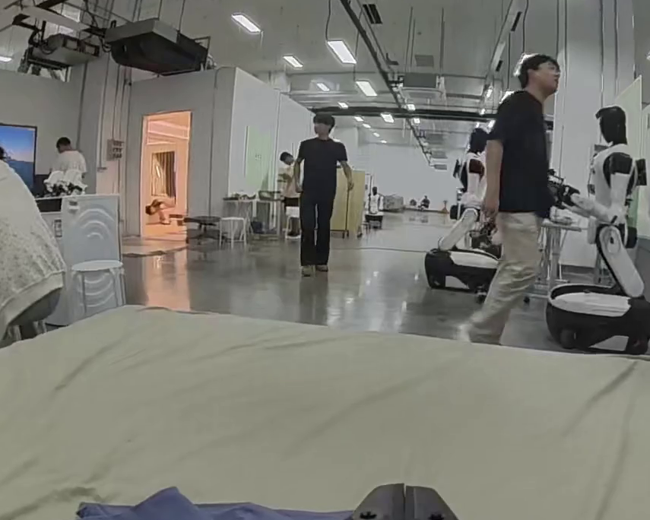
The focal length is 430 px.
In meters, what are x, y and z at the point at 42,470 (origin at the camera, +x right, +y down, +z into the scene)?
(-0.403, 0.267, 0.474)

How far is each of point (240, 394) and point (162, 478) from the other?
0.877 feet

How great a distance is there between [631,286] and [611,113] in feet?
3.663

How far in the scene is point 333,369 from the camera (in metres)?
0.879

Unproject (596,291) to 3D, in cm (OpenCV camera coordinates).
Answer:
(174.7, 17.3, 242.4)

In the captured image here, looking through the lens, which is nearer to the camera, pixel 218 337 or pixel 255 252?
pixel 218 337

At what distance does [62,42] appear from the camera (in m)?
6.014

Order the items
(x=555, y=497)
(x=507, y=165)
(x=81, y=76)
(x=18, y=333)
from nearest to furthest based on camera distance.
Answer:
(x=555, y=497) < (x=18, y=333) < (x=507, y=165) < (x=81, y=76)

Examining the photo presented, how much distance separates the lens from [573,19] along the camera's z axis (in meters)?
5.135

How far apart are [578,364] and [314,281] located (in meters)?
3.618

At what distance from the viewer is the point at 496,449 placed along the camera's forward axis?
1.843 ft

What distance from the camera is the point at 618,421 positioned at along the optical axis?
0.609 m

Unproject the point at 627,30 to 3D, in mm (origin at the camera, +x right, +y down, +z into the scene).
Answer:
(4244, -3598, 4801)

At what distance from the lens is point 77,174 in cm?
283.4

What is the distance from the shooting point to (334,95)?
8.735 metres

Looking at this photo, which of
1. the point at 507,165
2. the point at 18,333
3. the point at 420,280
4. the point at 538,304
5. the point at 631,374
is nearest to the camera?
the point at 631,374

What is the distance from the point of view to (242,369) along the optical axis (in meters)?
0.868

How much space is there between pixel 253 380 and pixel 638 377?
0.866 meters

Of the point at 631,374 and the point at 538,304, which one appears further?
the point at 538,304

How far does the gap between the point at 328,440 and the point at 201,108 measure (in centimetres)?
786.2

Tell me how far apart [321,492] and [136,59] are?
26.368 ft

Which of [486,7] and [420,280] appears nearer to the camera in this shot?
[420,280]

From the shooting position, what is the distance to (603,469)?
47.7 cm
